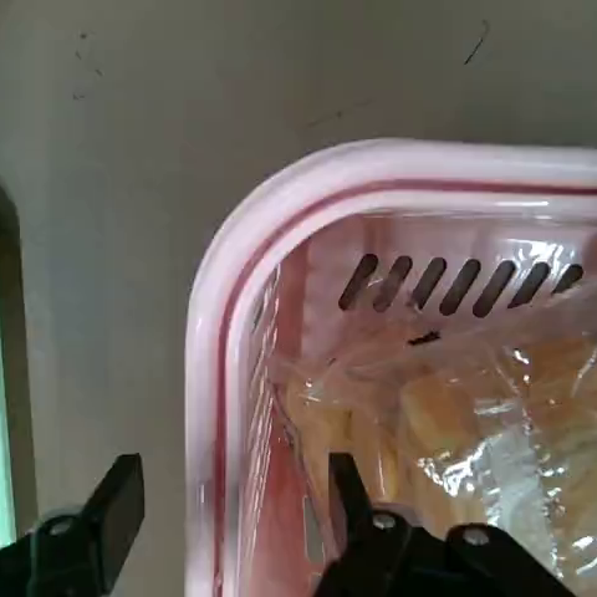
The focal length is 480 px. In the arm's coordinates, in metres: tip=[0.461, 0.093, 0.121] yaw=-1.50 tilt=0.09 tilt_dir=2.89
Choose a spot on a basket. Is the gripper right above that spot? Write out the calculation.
Basket: at (483, 230)
Where the gripper would land: (238, 469)
Gap right in the picture: about 0.118 m
Gap up in the picture: about 0.068 m
Picture right, in the arm's axes = (cos(yaw), sin(yaw)) = (cos(-1.50), sin(-1.50)) = (0.071, -0.997)
Picture up, in the arm's axes = (-sin(yaw), cos(yaw)) = (0.997, 0.071)
Move = gap right * picture right + gap up * picture up = 0.118 * (0.071, -0.997) + 0.068 * (0.997, 0.071) = (0.076, -0.113) m
Goal = tip + move = (0.461, 0.093) + (0.076, -0.113) = (0.537, -0.020) m
Distance to move = sqrt(0.076^2 + (-0.113)^2) = 0.136 m
Lined up (within 0.02 m)? 0.136 >= 0.02, so no
